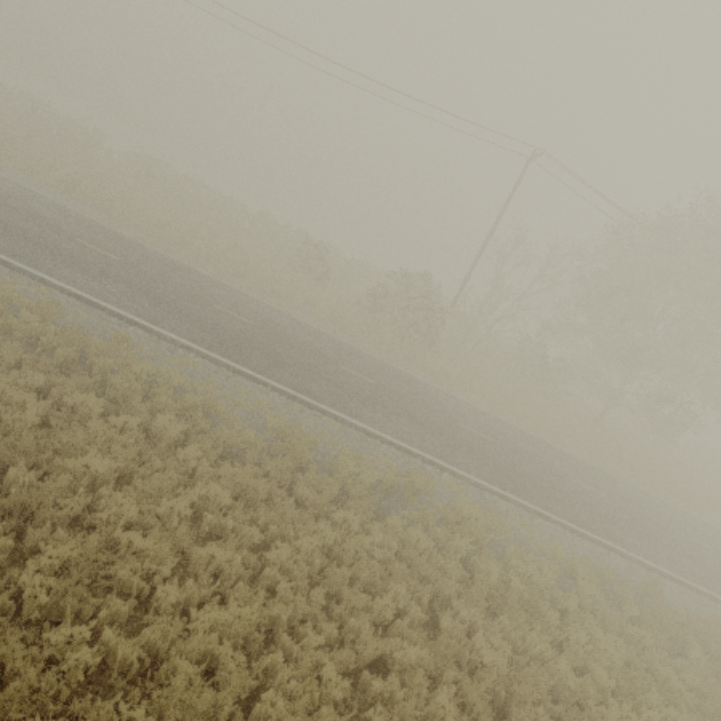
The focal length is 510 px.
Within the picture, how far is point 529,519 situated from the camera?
1543cm

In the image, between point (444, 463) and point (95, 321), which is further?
point (444, 463)

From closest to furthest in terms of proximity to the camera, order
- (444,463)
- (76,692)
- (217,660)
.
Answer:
(76,692)
(217,660)
(444,463)

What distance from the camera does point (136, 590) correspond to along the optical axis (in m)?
8.04

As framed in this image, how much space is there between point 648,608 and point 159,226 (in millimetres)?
24027

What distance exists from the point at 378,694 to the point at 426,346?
20.7 m

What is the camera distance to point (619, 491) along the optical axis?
20937 millimetres

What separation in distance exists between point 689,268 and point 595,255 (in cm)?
459

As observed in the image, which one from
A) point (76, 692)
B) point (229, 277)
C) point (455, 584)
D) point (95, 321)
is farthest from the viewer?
point (229, 277)

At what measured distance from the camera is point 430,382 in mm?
23354

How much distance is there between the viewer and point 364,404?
16968 millimetres

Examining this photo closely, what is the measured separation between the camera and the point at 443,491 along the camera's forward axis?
14.6 meters

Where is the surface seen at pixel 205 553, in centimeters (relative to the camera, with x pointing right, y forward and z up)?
(-234, 850, -297)

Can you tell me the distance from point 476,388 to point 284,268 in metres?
13.1

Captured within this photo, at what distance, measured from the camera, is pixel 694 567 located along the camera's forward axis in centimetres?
1731

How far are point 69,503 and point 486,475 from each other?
458 inches

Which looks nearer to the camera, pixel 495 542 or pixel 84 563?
pixel 84 563

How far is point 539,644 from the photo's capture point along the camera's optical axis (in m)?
10.3

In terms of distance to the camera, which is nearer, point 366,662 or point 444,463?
point 366,662

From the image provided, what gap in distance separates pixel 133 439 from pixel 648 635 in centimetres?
1209
